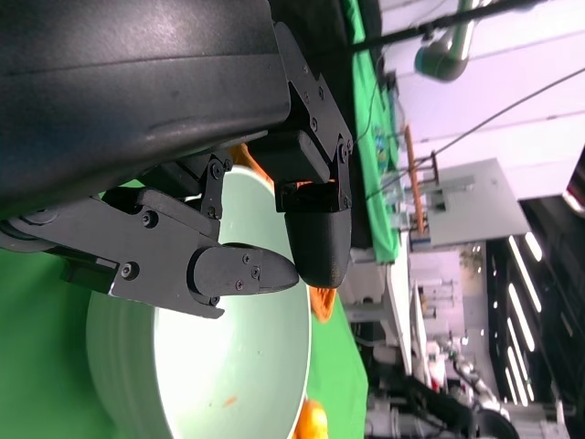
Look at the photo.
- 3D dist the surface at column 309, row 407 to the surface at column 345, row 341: 1.2 ft
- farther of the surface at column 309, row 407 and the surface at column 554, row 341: the surface at column 554, row 341
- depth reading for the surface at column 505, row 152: 6.7 ft
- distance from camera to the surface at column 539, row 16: 5.3 ft
